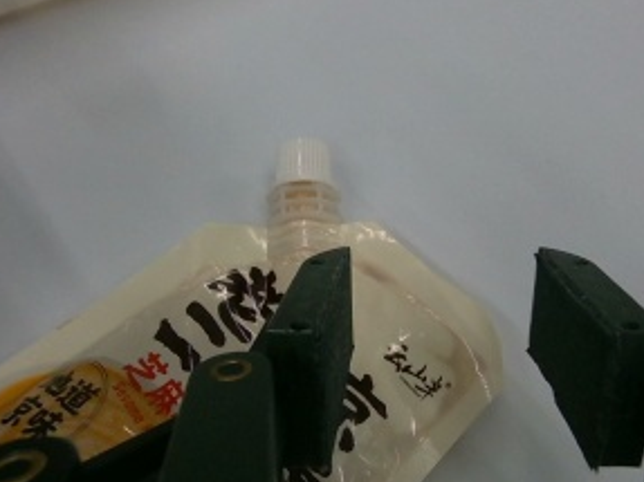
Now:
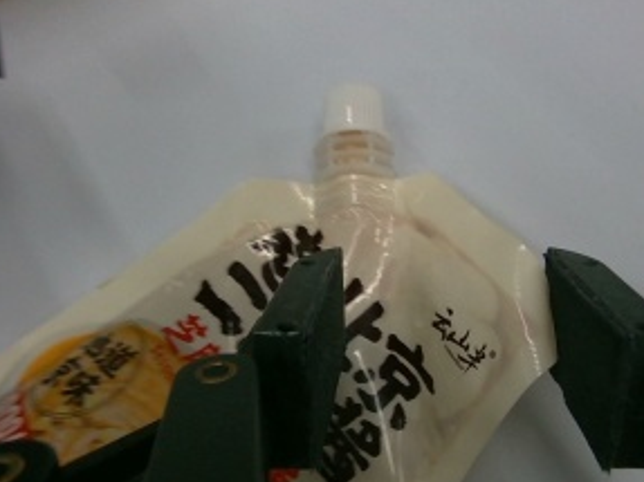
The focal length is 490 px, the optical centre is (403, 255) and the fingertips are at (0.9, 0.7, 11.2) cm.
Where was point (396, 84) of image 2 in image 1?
[341, 136]
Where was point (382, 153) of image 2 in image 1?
[330, 201]
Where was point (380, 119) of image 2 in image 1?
[328, 171]
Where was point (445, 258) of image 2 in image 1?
[395, 299]
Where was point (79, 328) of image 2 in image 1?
[37, 368]
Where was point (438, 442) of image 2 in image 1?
[389, 462]
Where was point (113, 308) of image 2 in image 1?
[71, 347]
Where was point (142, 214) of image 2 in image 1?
[99, 256]
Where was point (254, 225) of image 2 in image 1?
[211, 266]
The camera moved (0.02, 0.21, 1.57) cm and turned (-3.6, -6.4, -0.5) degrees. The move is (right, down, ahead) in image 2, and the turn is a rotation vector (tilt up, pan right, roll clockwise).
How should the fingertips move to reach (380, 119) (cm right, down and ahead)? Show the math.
Same point in image 1: (328, 171)
Lens distortion: small
With the camera's turn undone = (328, 171) rotated by (3.6, 6.4, 0.5) degrees = (384, 140)
Disparity in y = 140 - 119 = 21 px
Pixels from centre = 140 - 255 = -115 px
Depth = (focal length * move down - pixels from centre * move ahead) / disparity = (490 * 0.21 - (-115) * 1.57) / 21 = (102.9 - (-180.55)) / 21 = 283.45 / 21 = 13.5 cm
Right of the camera = (x - centre x) * depth / focal length = (380 - 403) * 13.5 / 490 = -0.6 cm
Down from the camera = (y - centre y) * depth / focal length = (119 - 255) * 13.5 / 490 = -3.7 cm
Offset = (right, down, depth) - fingertips = (-0.6, -3.7, 13.5) - (0.9, 0.7, 11.2) = (-1.5, -4.4, 2.3) cm
Between the fingers? no
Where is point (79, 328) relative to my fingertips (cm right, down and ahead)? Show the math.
Same point in image 1: (37, 368)
Lens distortion: small
With the camera's turn undone = (37, 368) rotated by (3.6, 6.4, 0.5) degrees = (119, 326)
Disparity in x = 119 - 79 = 40 px
Pixels from centre = 119 - 403 = -284 px
Depth = (focal length * move right - pixels from centre * move ahead) / disparity = (490 * 0.02 - (-284) * 1.57) / 40 = (9.8 - (-445.88)) / 40 = 455.68 / 40 = 11.4 cm
Right of the camera = (x - centre x) * depth / focal length = (79 - 403) * 11.4 / 490 = -7.5 cm
Down from the camera = (y - centre y) * depth / focal length = (328 - 255) * 11.4 / 490 = 1.7 cm
Offset = (right, down, depth) - fingertips = (-7.5, 1.7, 11.4) - (0.9, 0.7, 11.2) = (-8.4, 1.0, 0.2) cm
Between the fingers? no
